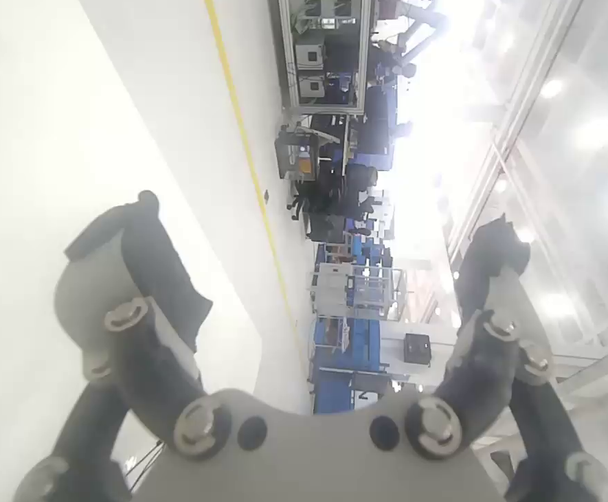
measured depth of the spot at column 95, row 119 = 0.31 m
depth reading for the spot at column 102, row 312 = 0.09 m
the spot at column 424, row 327 observed depth = 6.08 m
the spot at column 378, row 166 or the spot at column 120, row 120 nearer camera = The spot at column 120, row 120
